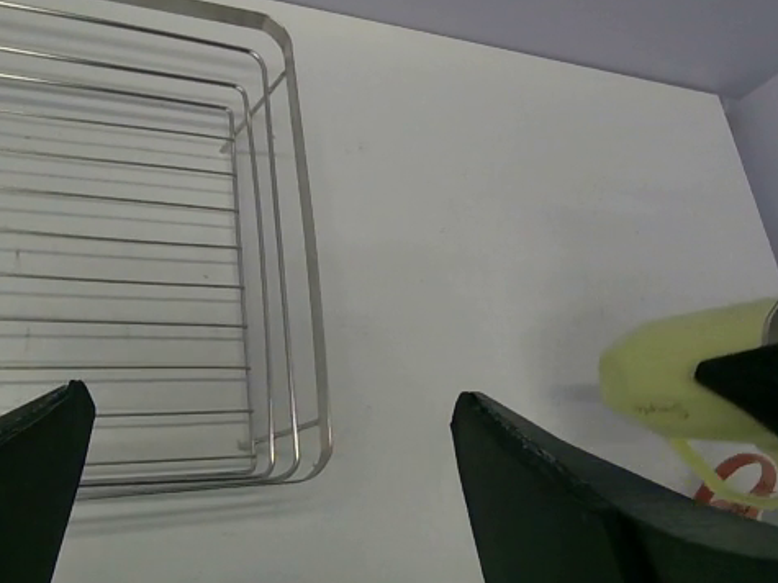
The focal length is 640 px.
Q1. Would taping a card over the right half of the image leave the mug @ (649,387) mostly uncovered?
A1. no

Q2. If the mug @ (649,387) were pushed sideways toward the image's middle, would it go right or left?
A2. left

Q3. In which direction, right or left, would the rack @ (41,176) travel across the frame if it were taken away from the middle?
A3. left

